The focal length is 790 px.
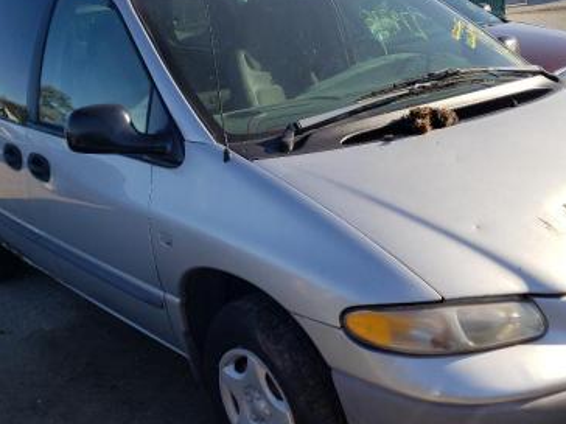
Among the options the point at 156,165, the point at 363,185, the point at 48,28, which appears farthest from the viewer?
the point at 48,28

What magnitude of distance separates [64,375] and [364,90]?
6.56ft

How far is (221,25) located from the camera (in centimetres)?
315

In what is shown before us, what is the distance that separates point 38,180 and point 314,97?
146 cm

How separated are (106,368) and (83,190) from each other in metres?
0.98

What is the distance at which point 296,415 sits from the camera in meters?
2.38

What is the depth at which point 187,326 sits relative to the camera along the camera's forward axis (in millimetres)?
2922

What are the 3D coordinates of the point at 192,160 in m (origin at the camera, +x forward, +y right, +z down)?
(2.73, -0.31, -0.18)

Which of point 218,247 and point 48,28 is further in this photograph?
point 48,28

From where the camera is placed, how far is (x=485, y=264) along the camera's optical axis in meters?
2.15

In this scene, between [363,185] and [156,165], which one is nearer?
[363,185]

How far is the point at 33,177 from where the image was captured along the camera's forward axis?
12.3ft

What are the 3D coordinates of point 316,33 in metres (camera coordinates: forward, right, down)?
(3.35, 0.14, -0.75)

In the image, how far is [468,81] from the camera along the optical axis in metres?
3.19

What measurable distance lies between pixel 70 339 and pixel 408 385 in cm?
257

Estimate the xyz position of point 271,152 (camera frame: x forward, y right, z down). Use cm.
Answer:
(263, -4, -20)

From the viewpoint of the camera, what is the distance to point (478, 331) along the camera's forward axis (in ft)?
6.85

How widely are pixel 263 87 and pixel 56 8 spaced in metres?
1.24

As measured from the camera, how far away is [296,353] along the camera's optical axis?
2.37 m

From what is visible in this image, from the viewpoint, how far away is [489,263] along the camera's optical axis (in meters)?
2.15

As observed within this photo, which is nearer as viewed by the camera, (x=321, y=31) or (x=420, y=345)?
(x=420, y=345)

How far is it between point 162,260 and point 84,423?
96cm

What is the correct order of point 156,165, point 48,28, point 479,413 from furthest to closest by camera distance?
point 48,28 → point 156,165 → point 479,413
